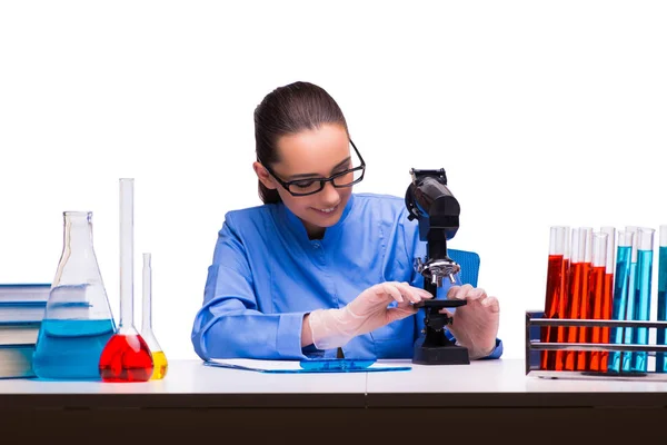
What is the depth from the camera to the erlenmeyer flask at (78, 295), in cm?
236.9
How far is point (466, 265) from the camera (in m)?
2.923
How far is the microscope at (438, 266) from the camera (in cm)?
261.5
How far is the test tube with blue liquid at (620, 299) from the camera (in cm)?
229.4
